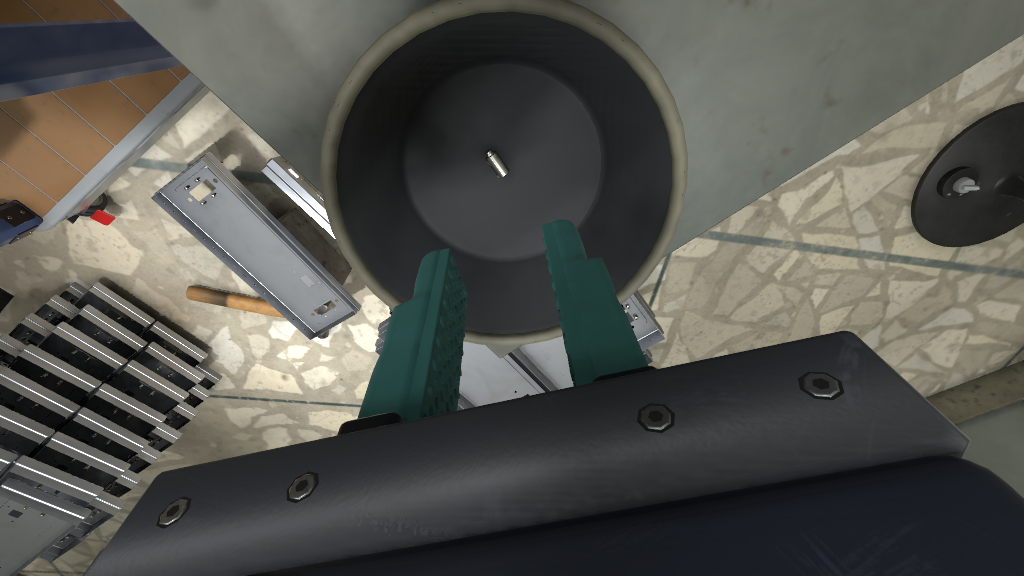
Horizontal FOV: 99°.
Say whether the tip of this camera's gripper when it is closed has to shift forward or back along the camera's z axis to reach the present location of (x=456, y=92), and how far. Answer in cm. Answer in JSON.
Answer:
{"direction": "forward", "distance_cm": 3.2}

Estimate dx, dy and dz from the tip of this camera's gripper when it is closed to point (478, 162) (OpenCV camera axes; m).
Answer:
(-0.012, -0.047, 0.048)

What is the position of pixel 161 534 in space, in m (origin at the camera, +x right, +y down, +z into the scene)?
(-0.050, 0.035, 0.063)

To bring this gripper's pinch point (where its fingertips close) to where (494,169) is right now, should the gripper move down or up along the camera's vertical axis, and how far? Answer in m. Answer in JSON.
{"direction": "up", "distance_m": 0.043}

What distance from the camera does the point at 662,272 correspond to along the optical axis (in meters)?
1.078

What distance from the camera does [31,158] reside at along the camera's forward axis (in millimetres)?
728

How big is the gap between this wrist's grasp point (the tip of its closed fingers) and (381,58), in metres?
0.075

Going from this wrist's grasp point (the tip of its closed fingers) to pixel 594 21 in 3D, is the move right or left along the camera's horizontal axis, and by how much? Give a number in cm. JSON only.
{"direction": "right", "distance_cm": 2.8}

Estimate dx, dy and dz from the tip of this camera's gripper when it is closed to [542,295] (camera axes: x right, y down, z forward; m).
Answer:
(0.018, 0.013, 0.060)

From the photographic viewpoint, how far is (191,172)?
0.787 metres

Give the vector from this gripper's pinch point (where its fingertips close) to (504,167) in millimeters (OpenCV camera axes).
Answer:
(0, -44, 44)

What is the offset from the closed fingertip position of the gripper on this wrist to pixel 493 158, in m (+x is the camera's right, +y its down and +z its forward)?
(-0.005, -0.047, 0.041)

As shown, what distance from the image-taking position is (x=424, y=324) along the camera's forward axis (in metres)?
0.114

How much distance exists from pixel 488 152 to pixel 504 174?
0.039ft

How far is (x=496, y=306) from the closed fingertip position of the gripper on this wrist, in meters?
0.062

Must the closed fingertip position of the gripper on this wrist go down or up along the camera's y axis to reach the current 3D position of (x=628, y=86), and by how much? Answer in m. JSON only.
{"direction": "up", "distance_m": 0.061}

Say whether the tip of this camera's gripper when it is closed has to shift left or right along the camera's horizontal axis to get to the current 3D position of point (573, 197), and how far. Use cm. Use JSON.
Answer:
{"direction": "right", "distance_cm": 3.2}

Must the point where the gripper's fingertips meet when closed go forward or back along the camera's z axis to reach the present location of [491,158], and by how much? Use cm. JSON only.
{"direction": "forward", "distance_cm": 4.0}
